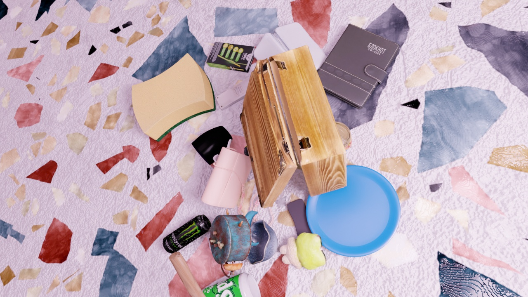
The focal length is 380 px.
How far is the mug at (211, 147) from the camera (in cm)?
108.6
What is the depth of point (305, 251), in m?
0.90
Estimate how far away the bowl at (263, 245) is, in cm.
95.0
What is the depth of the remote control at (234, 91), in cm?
117.0
